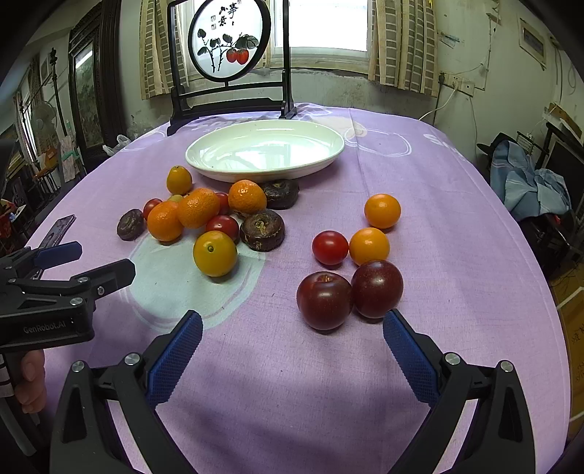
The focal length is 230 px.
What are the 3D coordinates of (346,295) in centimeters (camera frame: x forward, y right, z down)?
(13.9, 3.4, 3.0)

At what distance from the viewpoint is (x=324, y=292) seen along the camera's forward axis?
0.137 metres

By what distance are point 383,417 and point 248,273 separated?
15.6 centimetres

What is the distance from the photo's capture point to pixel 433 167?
0.328 meters

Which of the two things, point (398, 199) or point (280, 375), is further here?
point (398, 199)

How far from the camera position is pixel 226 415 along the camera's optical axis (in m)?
0.109

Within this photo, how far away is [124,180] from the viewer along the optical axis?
0.336 m

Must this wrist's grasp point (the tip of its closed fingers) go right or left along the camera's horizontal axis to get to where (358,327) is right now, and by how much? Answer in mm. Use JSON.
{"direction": "right", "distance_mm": 47}

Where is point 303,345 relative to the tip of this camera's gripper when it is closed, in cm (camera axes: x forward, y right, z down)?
(1.6, 0.6, 3.1)

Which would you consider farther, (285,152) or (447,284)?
(285,152)

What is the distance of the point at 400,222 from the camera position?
231 mm

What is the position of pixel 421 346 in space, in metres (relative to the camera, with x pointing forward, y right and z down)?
(0.074, 0.052, 0.040)

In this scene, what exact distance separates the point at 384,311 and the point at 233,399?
116 millimetres

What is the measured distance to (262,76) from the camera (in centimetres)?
92.7

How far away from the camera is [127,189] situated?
311mm

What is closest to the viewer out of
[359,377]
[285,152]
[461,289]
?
[359,377]

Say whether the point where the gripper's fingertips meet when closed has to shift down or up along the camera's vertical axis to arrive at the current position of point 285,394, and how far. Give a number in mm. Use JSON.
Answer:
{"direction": "down", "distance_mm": 56}

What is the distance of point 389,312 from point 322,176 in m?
0.240

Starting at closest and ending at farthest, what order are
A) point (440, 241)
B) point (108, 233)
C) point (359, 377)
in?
point (359, 377) < point (440, 241) < point (108, 233)

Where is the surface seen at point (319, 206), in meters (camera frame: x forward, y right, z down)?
(0.258, 0.031, -0.049)

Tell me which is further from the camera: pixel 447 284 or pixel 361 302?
pixel 447 284

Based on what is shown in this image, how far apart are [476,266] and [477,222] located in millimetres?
91

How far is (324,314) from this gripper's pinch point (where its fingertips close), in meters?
0.020

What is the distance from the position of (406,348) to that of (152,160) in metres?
0.518

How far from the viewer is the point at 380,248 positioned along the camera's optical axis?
176 millimetres

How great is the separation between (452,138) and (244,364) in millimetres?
1381

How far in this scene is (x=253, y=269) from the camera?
0.195 meters
